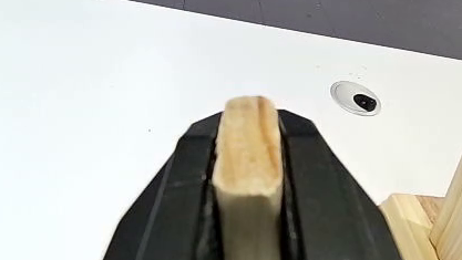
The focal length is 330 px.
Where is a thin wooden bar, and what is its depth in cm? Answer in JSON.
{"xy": [252, 166], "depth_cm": 6.8}
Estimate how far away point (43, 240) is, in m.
0.20
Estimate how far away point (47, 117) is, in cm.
26.2
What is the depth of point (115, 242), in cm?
5.7
